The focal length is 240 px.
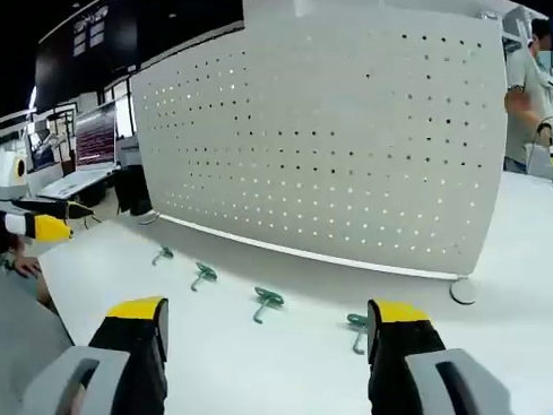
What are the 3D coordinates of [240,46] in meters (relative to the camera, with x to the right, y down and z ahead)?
(-0.052, -0.242, 0.300)

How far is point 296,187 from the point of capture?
35.8 centimetres

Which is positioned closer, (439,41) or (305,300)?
(439,41)

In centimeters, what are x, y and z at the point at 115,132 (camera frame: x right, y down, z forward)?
(-55.0, -24.8, 65.7)

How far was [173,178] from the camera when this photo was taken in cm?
49.0

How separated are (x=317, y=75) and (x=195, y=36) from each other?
4139mm

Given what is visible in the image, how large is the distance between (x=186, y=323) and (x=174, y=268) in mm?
134

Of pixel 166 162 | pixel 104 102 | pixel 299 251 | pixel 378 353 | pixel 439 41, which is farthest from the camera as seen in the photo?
pixel 104 102

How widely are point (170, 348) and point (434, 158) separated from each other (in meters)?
0.398

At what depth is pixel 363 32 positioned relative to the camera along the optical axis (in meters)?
0.222

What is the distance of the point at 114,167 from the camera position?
2.196ft

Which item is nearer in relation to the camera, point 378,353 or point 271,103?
point 378,353

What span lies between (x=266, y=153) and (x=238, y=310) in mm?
232

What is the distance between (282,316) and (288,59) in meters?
0.340

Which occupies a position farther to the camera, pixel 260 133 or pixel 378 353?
pixel 260 133

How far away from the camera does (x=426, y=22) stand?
17.8 cm

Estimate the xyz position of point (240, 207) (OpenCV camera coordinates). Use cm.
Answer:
(-6.5, 0.0, 42.8)

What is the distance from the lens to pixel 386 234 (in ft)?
1.052

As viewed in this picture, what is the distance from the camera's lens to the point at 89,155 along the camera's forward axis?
710 millimetres

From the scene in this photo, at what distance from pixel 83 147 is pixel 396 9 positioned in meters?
1.086

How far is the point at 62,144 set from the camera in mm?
3002

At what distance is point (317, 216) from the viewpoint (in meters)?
0.362

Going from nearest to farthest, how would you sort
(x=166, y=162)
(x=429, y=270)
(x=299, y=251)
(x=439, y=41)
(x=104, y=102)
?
(x=439, y=41)
(x=429, y=270)
(x=299, y=251)
(x=166, y=162)
(x=104, y=102)
